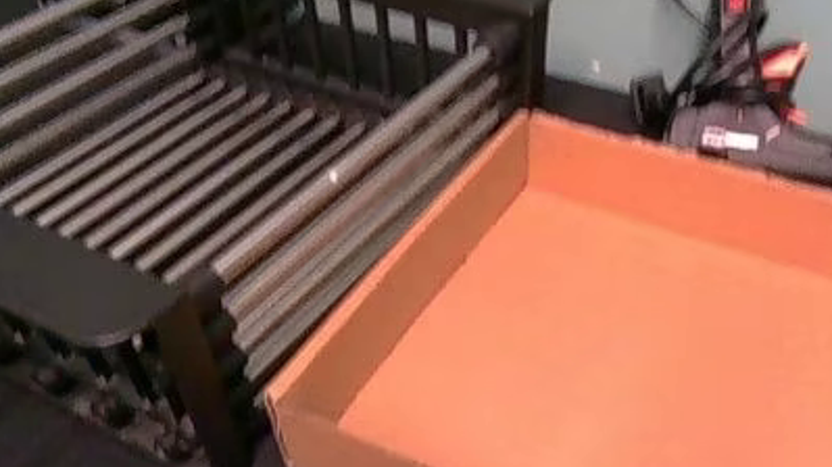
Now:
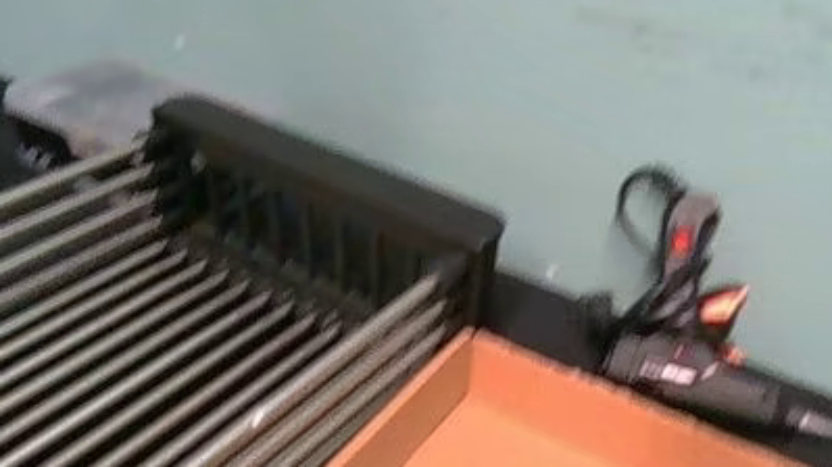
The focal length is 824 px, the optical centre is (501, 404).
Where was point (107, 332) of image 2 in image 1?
[160, 158]
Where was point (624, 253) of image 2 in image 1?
[674, 24]
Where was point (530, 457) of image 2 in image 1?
[598, 234]
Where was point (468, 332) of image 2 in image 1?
[523, 112]
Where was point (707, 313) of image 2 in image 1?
[768, 71]
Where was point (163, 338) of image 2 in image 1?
[217, 156]
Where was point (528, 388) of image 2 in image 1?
[590, 164]
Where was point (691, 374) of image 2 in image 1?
[754, 139]
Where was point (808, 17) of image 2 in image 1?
out of view
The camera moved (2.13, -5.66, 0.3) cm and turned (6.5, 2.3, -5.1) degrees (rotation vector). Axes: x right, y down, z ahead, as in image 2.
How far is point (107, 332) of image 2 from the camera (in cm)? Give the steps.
Same point in image 1: (160, 158)
Lens distortion: small
Corrected for the turn = (160, 158) rotated by (-6.5, -2.3, 5.1) degrees = (150, 223)
Shift in y = 223 − 332 = -109 px
Pixels from centre = 223 − 404 = -181 px
Depth = (focal length × move down − pixels from centre × move ahead) / shift = (824 × (-5.66) − (-181) × 0.3) / (-109) = (-4663.84 − (-54.3)) / (-109) = -4609.54 / (-109) = 42.3 cm
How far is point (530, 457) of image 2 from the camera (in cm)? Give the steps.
Same point in image 1: (598, 234)
Lens distortion: small
Corrected for the turn = (598, 234) rotated by (-6.5, -2.3, 5.1) degrees = (574, 338)
Shift in y = 338 − 457 = -119 px
Pixels from centre = 338 − 404 = -66 px
Depth = (focal length × move down − pixels from centre × move ahead) / shift = (824 × (-5.66) − (-66) × 0.3) / (-119) = (-4663.84 − (-19.8)) / (-119) = -4644.04 / (-119) = 39.0 cm
